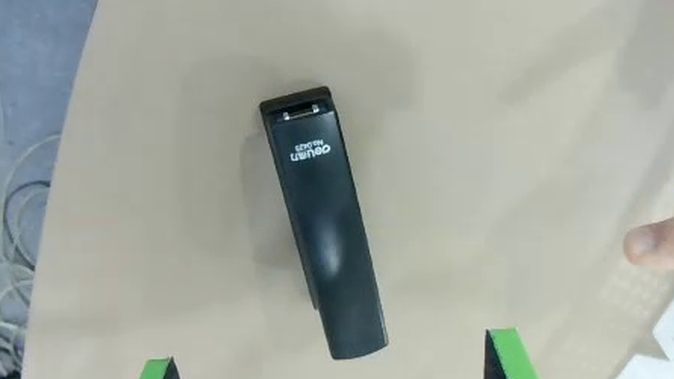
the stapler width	28 mm.
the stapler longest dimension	118 mm.
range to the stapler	220 mm.
